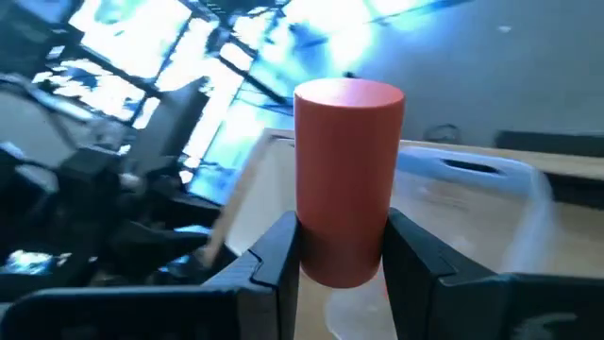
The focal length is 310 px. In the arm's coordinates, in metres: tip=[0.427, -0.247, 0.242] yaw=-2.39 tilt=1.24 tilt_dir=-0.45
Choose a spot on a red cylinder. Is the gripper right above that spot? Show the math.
Red cylinder: at (348, 179)
Spot straight below the gripper: (337, 223)
Gap right in the image ≈ 0.024 m
Gap up in the image ≈ -0.008 m (as if seen from straight overhead; perspective puts the point's pixel above the landing spot)
Image right, in the arm's axes = (cos(yaw), sin(yaw)) = (cos(-2.39), sin(-2.39)) = (-0.731, -0.683)
Image up, in the arm's axes = (-sin(yaw), cos(yaw)) = (0.683, -0.731)
Move = gap right × image right + gap up × image up = 0.024 × (-0.731, -0.683) + (-0.008) × (0.683, -0.731) = (-0.023, -0.011) m
Goal = tip + move = (0.427, -0.247) + (-0.023, -0.011) = (0.404, -0.258) m
Distance to move = √((-0.023)² + (-0.011)²) = 0.025 m
Lined up (within 0.02 m)? 0.025 ≥ 0.02, so no
